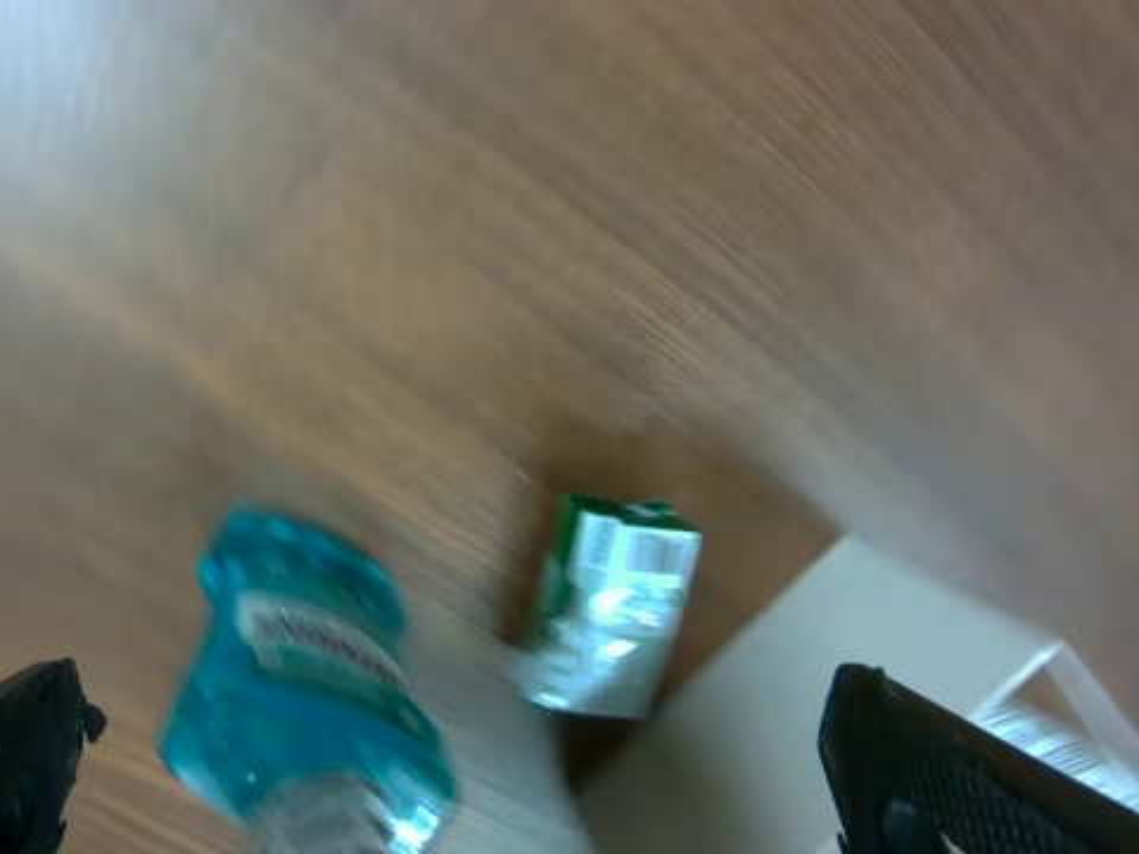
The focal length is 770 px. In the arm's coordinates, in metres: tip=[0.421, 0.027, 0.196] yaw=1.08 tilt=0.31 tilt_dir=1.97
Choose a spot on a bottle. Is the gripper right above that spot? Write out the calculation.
Bottle: pixel (300, 738)
Where the gripper would land: (345, 400)
Offset right in the image ≈ -0.020 m
Offset up in the image ≈ -0.052 m
Image right, in the arm's axes = (cos(yaw), sin(yaw)) = (cos(1.08), sin(1.08)) = (0.471, 0.882)
Image up, in the arm's axes = (-sin(yaw), cos(yaw)) = (-0.882, 0.471)
Move = offset right × image right + offset up × image up = -0.020 × (0.471, 0.882) + (-0.052) × (-0.882, 0.471) = (0.036, -0.042) m
Goal = tip + move = (0.421, 0.027) + (0.036, -0.042) = (0.457, -0.015) m
Distance to move = √(0.036² + (-0.042)²) = 0.055 m
Lined up (within 0.02 m)? 0.055 ≥ 0.02, so no
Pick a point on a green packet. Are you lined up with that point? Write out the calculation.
Green packet: pixel (622, 558)
Where the gripper would land: (345, 400)
Offset right in the image ≈ 0.103 m
Offset up in the image ≈ -0.059 m
Image right, in the arm's axes = (cos(yaw), sin(yaw)) = (cos(1.08), sin(1.08)) = (0.471, 0.882)
Image up, in the arm's axes = (-sin(yaw), cos(yaw)) = (-0.882, 0.471)
Move = offset right × image right + offset up × image up = 0.103 × (0.471, 0.882) + (-0.059) × (-0.882, 0.471) = (0.101, 0.063) m
Goal = tip + move = (0.421, 0.027) + (0.101, 0.063) = (0.522, 0.090) m
Distance to move = √(0.101² + 0.063²) = 0.119 m
Lined up (within 0.02 m)? 0.119 ≥ 0.02, so no
